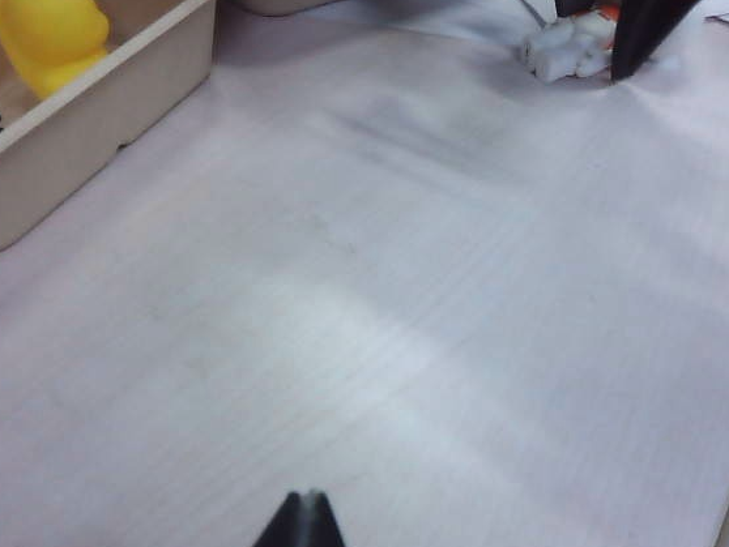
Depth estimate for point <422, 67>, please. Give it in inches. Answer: 11.1 inches
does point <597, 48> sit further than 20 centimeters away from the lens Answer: yes
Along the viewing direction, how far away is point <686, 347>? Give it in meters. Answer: 0.186 meters
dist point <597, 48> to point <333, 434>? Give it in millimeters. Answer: 214 millimeters
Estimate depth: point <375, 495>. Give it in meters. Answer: 0.157 meters
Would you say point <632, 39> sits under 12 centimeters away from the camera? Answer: no
